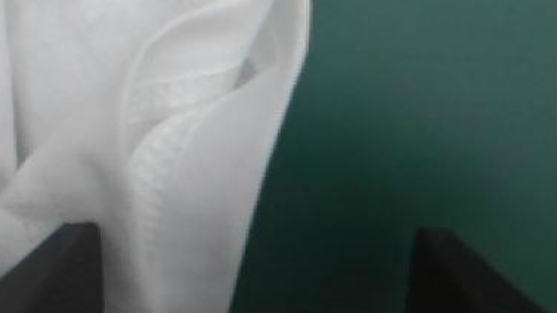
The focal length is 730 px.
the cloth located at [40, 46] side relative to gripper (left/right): Left.
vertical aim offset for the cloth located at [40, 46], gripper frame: 3.6 cm up.
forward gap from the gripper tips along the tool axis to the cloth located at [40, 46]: 1.4 cm.
